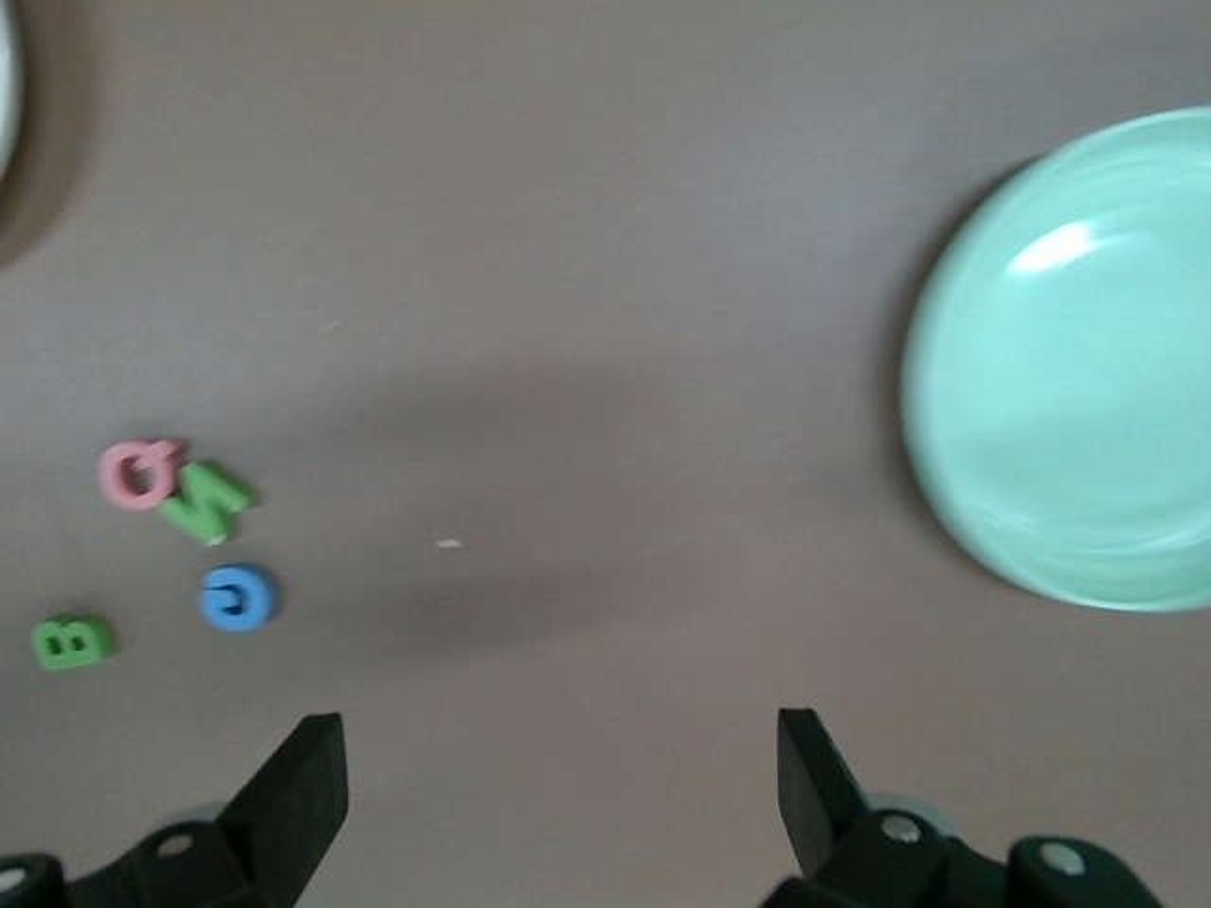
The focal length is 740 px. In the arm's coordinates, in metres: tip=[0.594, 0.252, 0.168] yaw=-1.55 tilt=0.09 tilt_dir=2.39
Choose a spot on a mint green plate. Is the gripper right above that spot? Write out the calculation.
Mint green plate: at (1056, 358)
Going straight down, the gripper lands at: (606, 519)
Error right in the picture: about 0.194 m
Error up in the picture: about 0.071 m
Picture right, in the arm's axes = (cos(yaw), sin(yaw)) = (cos(-1.55), sin(-1.55)) = (0.021, -1.000)
Picture up, in the arm's axes = (-sin(yaw), cos(yaw)) = (1.000, 0.021)
Move = error right * picture right + error up * picture up = 0.194 * (0.021, -1.000) + 0.071 * (1.000, 0.021) = (0.075, -0.193) m
New position = tip + move = (0.594, 0.252) + (0.075, -0.193) = (0.669, 0.059) m
Length of the move = sqrt(0.075^2 + (-0.193)^2) = 0.207 m
Lined up (within 0.02 m)? 0.207 >= 0.02, so no
